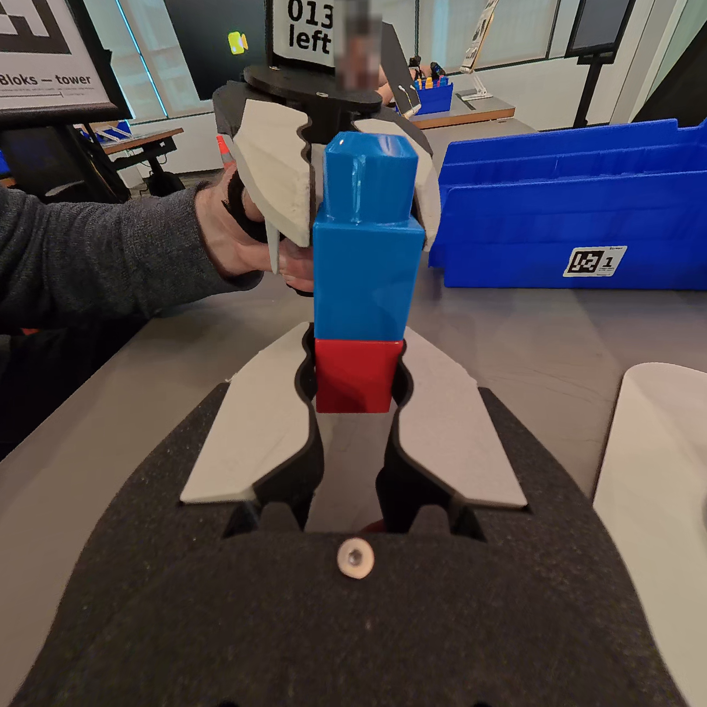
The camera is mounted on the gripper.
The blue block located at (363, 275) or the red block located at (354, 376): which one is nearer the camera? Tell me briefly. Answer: Should be the blue block.
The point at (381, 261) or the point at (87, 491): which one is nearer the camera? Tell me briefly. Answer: Should be the point at (381, 261).
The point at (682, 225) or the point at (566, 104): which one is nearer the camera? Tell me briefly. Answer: Should be the point at (682, 225).
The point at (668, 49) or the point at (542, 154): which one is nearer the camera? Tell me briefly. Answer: Should be the point at (542, 154).
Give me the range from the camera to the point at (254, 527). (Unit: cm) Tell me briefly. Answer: Roughly 6.6 centimeters.
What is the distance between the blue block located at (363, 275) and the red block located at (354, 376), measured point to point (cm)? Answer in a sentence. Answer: I get 4.1 centimeters.
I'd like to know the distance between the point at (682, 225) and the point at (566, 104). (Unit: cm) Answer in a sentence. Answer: It comes to 512.7 centimeters.
